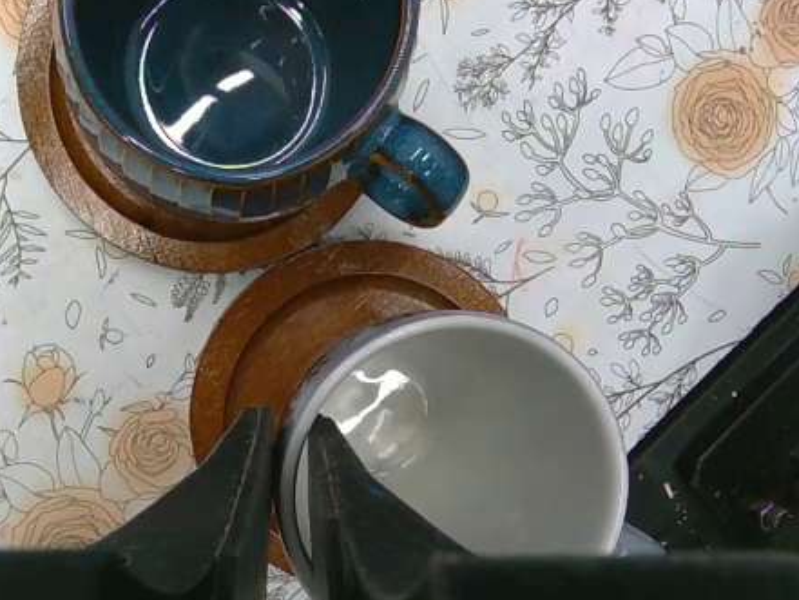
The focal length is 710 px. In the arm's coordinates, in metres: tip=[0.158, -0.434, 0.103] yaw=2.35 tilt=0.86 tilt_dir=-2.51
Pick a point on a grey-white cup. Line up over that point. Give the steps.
Grey-white cup: pixel (466, 410)
Where the gripper would land: (291, 431)
Offset right in the picture ≈ 0.045 m
Offset up in the picture ≈ 0.002 m
Picture right, in the arm's axes = (cos(yaw), sin(yaw)) = (cos(2.35), sin(2.35)) = (-0.703, 0.711)
Picture up, in the arm's axes = (-sin(yaw), cos(yaw)) = (-0.711, -0.703)
Move = offset right · picture right + offset up · picture up = 0.045 · (-0.703, 0.711) + 0.002 · (-0.711, -0.703) = (-0.033, 0.031) m
Goal = tip + move = (0.158, -0.434) + (-0.033, 0.031) = (0.125, -0.403) m
Length of the move = √((-0.033)² + 0.031²) = 0.045 m
Lined up before the move (within 0.02 m)? 0.045 ≥ 0.02, so no
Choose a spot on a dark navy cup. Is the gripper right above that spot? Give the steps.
Dark navy cup: pixel (236, 38)
Where the gripper would land: (291, 431)
Offset right in the picture ≈ -0.006 m
Offset up in the picture ≈ 0.103 m
Picture right, in the arm's axes = (cos(yaw), sin(yaw)) = (cos(2.35), sin(2.35)) = (-0.703, 0.711)
Picture up, in the arm's axes = (-sin(yaw), cos(yaw)) = (-0.711, -0.703)
Move = offset right · picture right + offset up · picture up = -0.006 · (-0.703, 0.711) + 0.103 · (-0.711, -0.703) = (-0.069, -0.077) m
Goal = tip + move = (0.158, -0.434) + (-0.069, -0.077) = (0.089, -0.511) m
Length of the move = √((-0.069)² + (-0.077)²) = 0.103 m
Lined up (within 0.02 m)? 0.103 ≥ 0.02, so no
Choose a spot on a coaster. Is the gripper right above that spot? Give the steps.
Coaster: pixel (341, 289)
Where the gripper would land: (291, 431)
Offset right in the picture ≈ 0.027 m
Offset up in the picture ≈ 0.033 m
Picture right, in the arm's axes = (cos(yaw), sin(yaw)) = (cos(2.35), sin(2.35)) = (-0.703, 0.711)
Picture up, in the arm's axes = (-sin(yaw), cos(yaw)) = (-0.711, -0.703)
Move = offset right · picture right + offset up · picture up = 0.027 · (-0.703, 0.711) + 0.033 · (-0.711, -0.703) = (-0.042, -0.004) m
Goal = tip + move = (0.158, -0.434) + (-0.042, -0.004) = (0.116, -0.438) m
Length of the move = √((-0.042)² + (-0.004)²) = 0.042 m
Lined up (within 0.02 m)? 0.042 ≥ 0.02, so no
